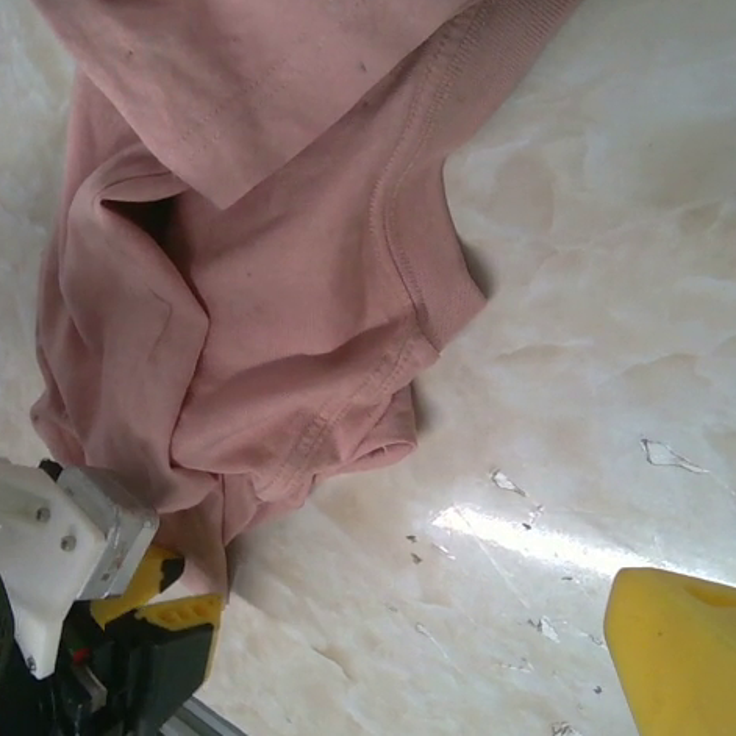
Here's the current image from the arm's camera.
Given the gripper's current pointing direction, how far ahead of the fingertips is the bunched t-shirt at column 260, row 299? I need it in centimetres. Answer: Approx. 15 cm
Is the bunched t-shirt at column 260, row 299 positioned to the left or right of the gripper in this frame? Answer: Left
